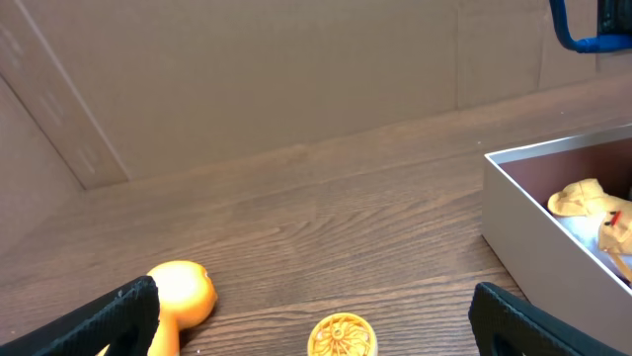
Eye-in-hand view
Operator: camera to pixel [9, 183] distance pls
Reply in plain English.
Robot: It's 54 cm away.
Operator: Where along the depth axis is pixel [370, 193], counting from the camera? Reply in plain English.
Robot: Close to 42 cm.
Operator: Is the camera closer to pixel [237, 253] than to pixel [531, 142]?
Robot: yep
